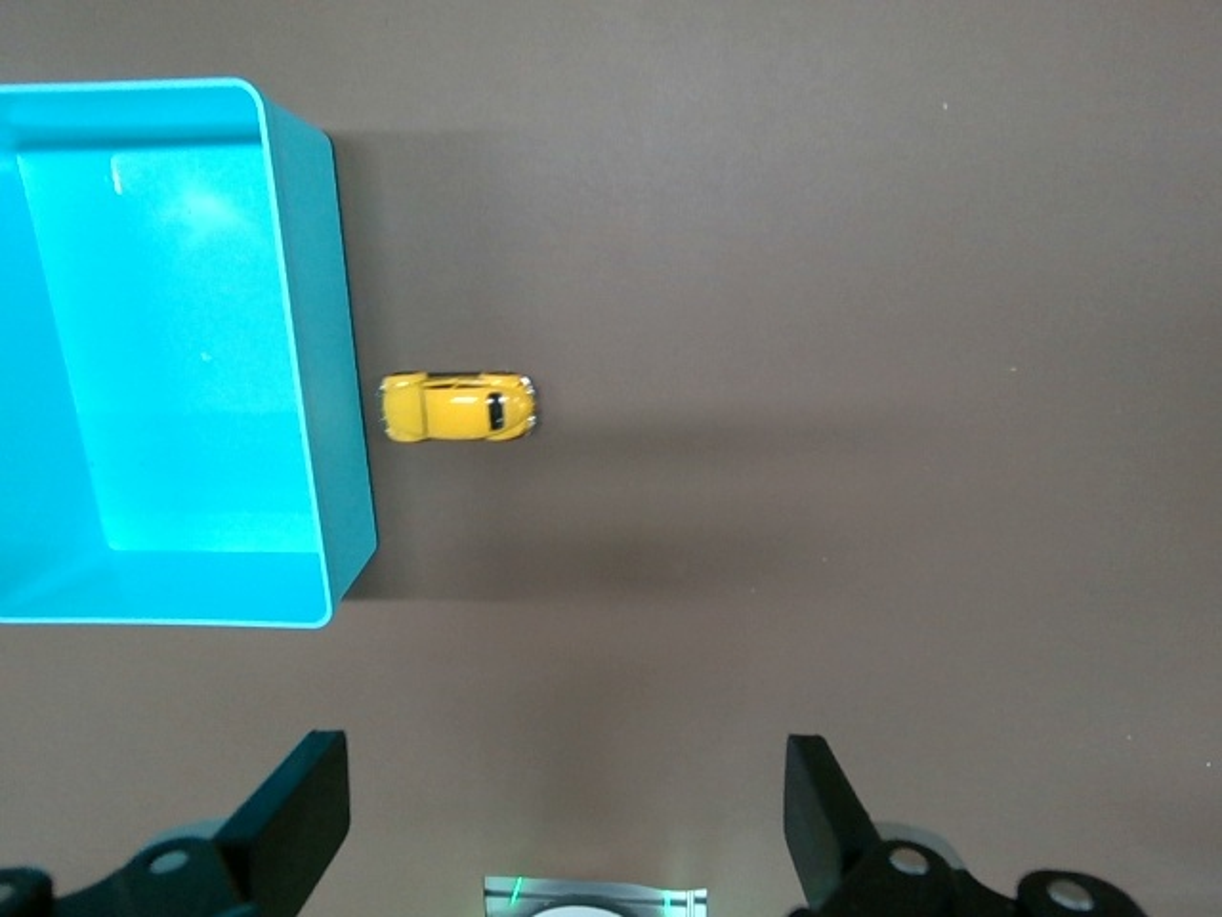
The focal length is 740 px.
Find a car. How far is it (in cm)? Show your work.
Position in the image: (455, 407)
Edges: (380, 407), (537, 407)
Apparent span = 537 - 380 = 157 px
Physical span ≈ 11.0 cm
Depth = focal length * physical span / apparent span = 740 * 11.0 / 157 = 51.8 cm
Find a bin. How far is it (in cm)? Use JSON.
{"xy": [344, 400], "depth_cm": 49.7}
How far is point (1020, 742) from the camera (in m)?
0.575
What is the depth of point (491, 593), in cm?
56.9
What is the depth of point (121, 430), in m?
0.549
